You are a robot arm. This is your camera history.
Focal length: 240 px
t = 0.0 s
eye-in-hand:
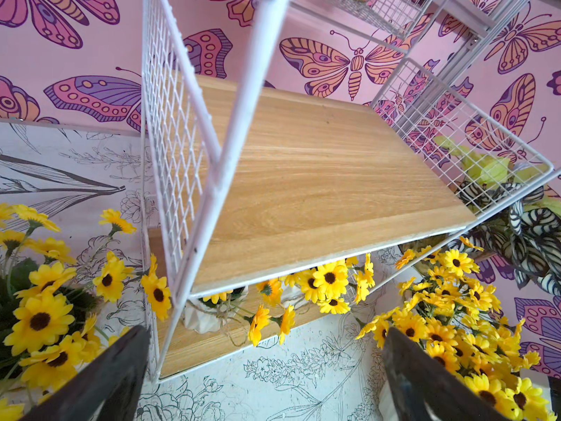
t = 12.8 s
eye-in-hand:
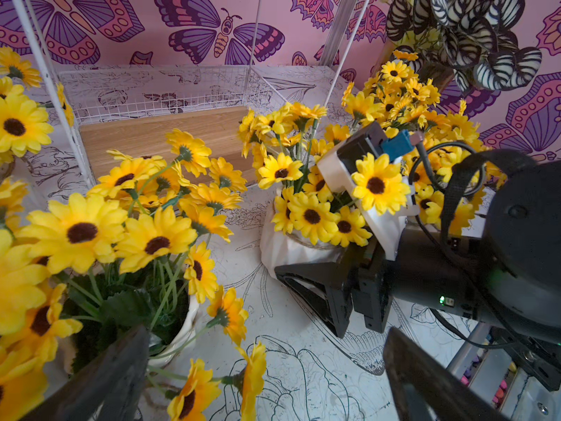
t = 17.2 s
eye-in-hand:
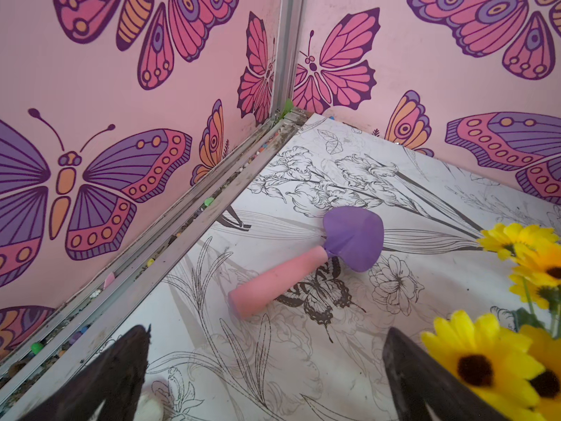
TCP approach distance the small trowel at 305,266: 12 cm.
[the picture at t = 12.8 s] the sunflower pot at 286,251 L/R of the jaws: Right.
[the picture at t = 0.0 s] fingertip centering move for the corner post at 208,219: Left: 2 cm / up: 6 cm.
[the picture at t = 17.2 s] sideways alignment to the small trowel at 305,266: Right: 4 cm.
